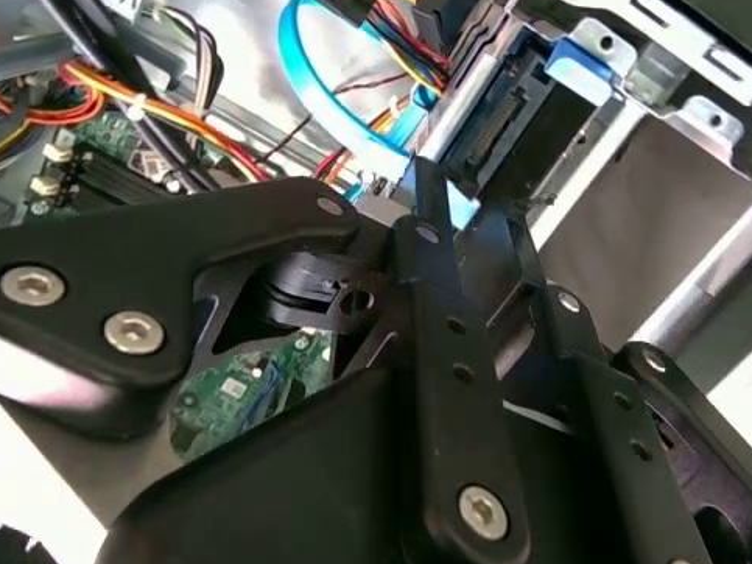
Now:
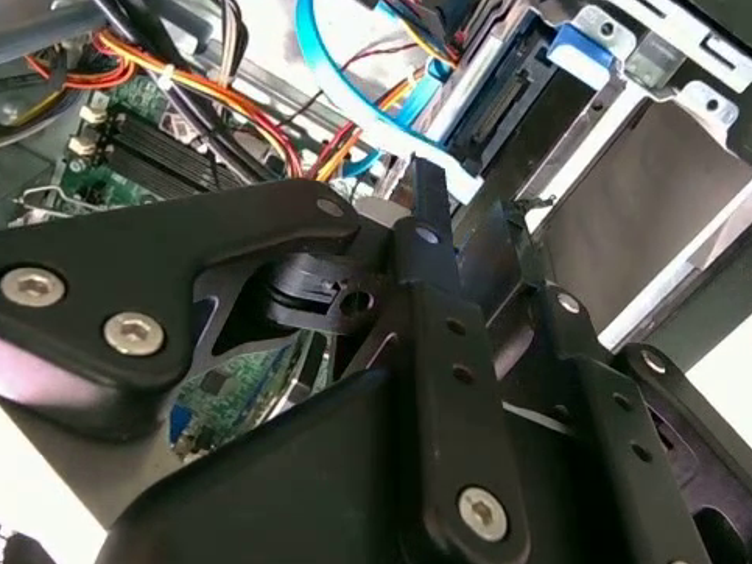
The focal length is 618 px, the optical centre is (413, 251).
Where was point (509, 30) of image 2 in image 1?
[502, 48]
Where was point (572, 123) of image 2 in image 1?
[570, 143]
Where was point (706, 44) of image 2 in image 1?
[710, 55]
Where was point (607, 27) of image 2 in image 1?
[607, 40]
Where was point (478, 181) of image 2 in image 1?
[474, 204]
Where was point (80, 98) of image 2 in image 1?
[44, 137]
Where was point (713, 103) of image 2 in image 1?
[717, 119]
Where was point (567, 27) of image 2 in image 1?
[564, 41]
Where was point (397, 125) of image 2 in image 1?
[389, 145]
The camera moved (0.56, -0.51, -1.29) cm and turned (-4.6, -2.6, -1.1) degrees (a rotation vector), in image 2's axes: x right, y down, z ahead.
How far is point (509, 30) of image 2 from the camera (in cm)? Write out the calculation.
In image 1: (502, 48)
Lens distortion: small
Without the rotation = (502, 48) rotated by (4.6, 2.6, 1.1) degrees = (539, -8)
Shift in y = -8 - 30 = -38 px
Pixels from centre = -8 - 251 = -259 px
Depth = (focal length · move down - pixels from centre · move ahead) / shift = (618 · (-0.51) - (-259) · (-1.29)) / (-38) = (-315.18 - 334.11) / (-38) = -649.29 / (-38) = 17.1 cm
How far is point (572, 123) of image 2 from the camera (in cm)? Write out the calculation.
In image 1: (570, 143)
Lens distortion: small
Without the rotation = (570, 143) rotated by (4.6, 2.6, 1.1) degrees = (606, 93)
Shift in x = 606 - 572 = 34 px
Pixels from centre = 606 - 413 = 193 px
Depth = (focal length · move right - pixels from centre · move ahead) / shift = (618 · 0.56 - 193 · (-1.29)) / 34 = (346.08 - (-248.97)) / 34 = 595.05 / 34 = 17.5 cm
